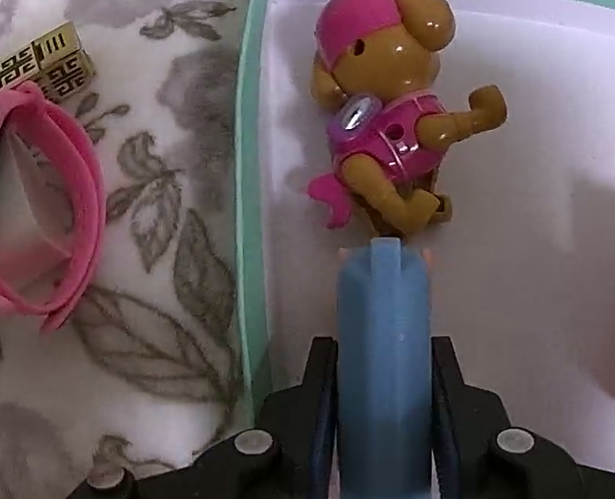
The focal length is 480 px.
In camera coordinates, the tray at (252, 131) has a depth of 12.7 centimetres.
The estimated depth of the surface at (177, 236) from the camera is 14.2 centimetres.
Relative to the camera, the pink watch at (17, 209) sits at a depth of 11.3 centimetres.
Measured from the camera, the surface at (35, 441) is 12.1 centimetres away.
The toy dog at (393, 115) lies at roughly 12.4 centimetres from the camera.
The surface at (291, 397) sits 9.7 centimetres from the camera.
The depth of the blue-and-coral block at (381, 365) is 9.5 centimetres.
